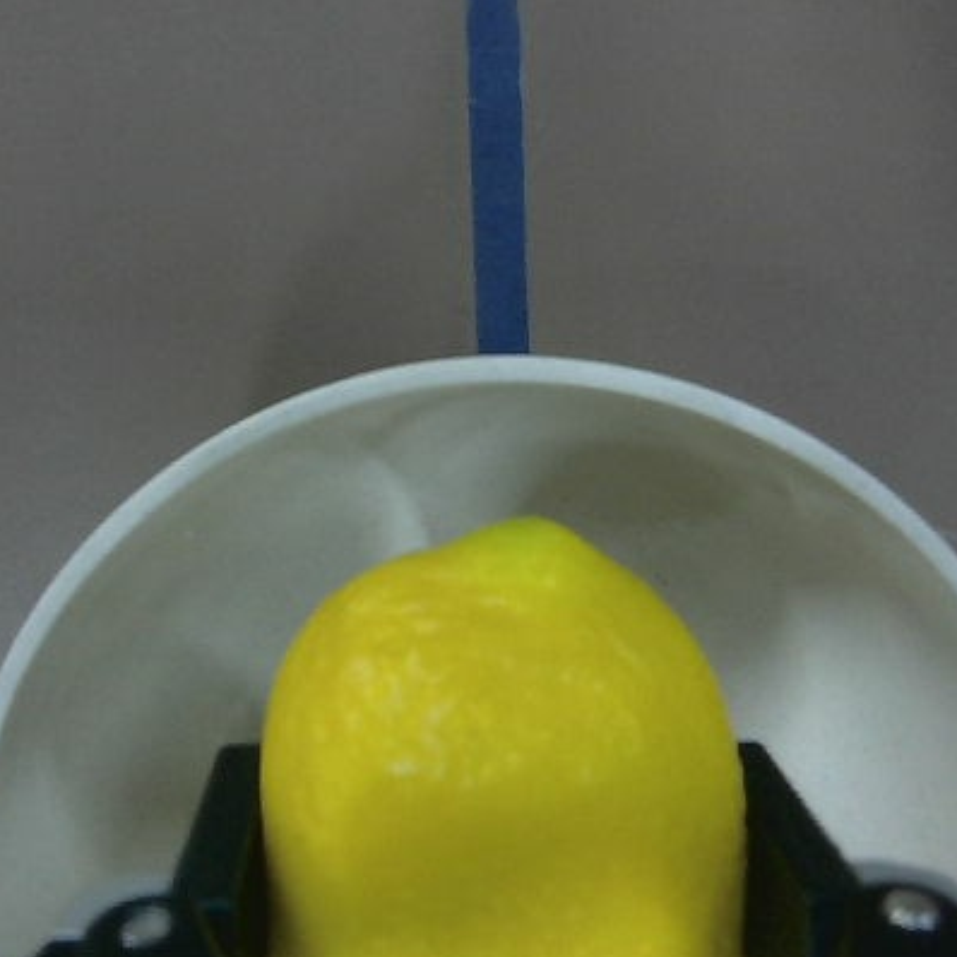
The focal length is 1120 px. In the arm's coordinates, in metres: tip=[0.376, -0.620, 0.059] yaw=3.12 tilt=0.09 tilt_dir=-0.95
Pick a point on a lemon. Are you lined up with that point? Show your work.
Lemon: at (498, 746)
Going straight down, the gripper lands at: (488, 799)
Gap right in the picture ≈ 0.001 m
Gap up in the picture ≈ 0.020 m
Picture right, in the arm's axes = (cos(yaw), sin(yaw)) = (cos(3.12), sin(3.12)) = (-1.000, 0.022)
Picture up, in the arm's axes = (-sin(yaw), cos(yaw)) = (-0.022, -1.000)
Move = gap right · picture right + gap up · picture up = 0.001 · (-1.000, 0.022) + 0.020 · (-0.022, -1.000) = (-0.001, -0.020) m
Goal = tip + move = (0.376, -0.620) + (-0.001, -0.020) = (0.375, -0.640) m
Length of the move = √((-0.001)² + (-0.020)²) = 0.02002 m
Lined up (within 0.02 m)? 0.02002 ≥ 0.02, so no
